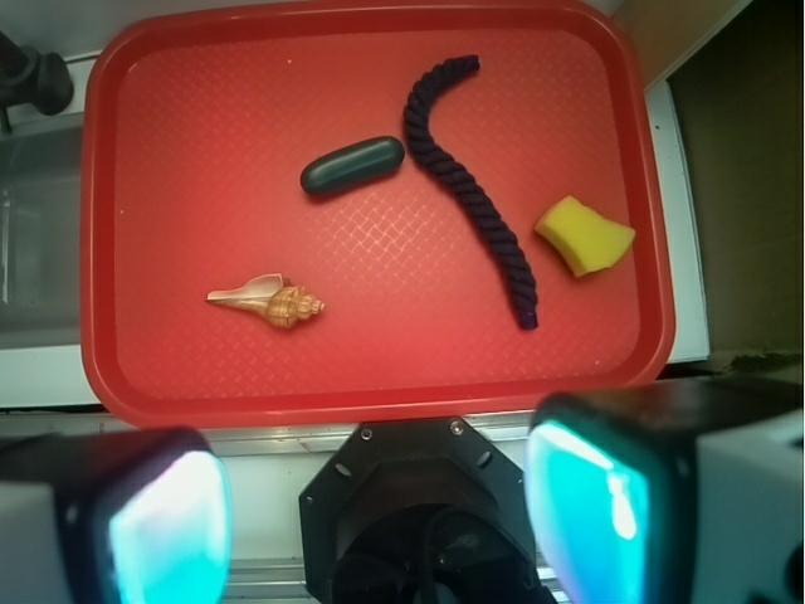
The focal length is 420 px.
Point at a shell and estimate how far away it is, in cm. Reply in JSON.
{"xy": [276, 302], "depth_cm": 28.5}
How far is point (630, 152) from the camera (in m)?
0.30
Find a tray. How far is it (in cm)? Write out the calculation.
Pixel: (189, 151)
Opposite edges: (81, 224), (658, 193)
Size in pixels = √((658 - 81)² + (224 - 193)²) = 578 px
Actual size ≈ 41.7 cm
Depth = focal length · actual size / size in pixels = 420 · 41.7 / 578 = 30.3 cm
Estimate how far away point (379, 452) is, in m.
0.27
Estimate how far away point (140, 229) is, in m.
0.30
